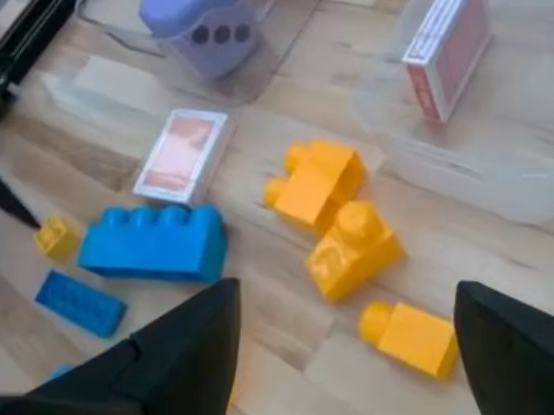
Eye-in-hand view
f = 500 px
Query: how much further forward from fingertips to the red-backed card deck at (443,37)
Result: 0.246m
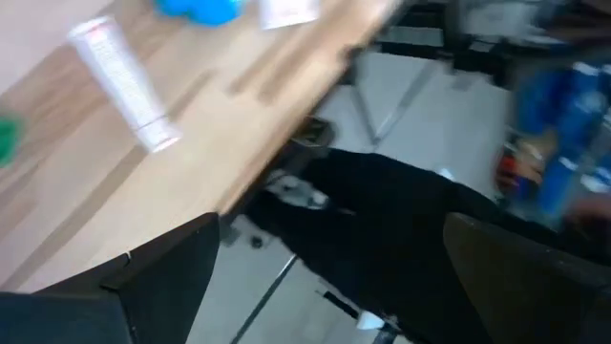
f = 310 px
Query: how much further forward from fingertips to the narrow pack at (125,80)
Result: 0.120m
